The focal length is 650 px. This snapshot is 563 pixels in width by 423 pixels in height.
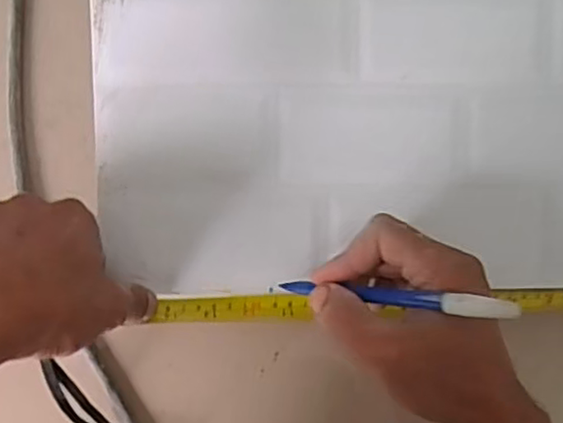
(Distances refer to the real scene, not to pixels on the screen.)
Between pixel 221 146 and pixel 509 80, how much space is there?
7.46 inches

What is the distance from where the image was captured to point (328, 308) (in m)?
0.361

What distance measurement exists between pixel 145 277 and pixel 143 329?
0.064 meters

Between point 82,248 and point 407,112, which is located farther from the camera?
point 407,112

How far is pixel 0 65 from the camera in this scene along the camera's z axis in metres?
0.461

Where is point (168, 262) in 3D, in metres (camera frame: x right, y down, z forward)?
(-0.072, 0.034, 0.417)

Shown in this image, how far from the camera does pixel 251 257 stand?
1.393 ft

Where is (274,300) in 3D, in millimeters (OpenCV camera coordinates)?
(-5, 60, 427)

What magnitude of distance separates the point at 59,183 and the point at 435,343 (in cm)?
28.6

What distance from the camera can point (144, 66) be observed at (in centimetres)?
42.2

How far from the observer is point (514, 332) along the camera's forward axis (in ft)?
1.619

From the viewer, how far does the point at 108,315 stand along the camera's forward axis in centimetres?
35.0

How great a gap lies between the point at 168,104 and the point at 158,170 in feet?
0.137

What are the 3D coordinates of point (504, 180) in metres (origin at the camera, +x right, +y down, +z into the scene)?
(0.145, -0.019, 0.432)

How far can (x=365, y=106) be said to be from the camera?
1.412ft

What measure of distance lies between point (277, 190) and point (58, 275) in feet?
0.515

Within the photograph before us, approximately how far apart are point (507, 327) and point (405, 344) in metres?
0.199

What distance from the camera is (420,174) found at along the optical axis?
0.426 meters

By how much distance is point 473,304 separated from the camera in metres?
0.322
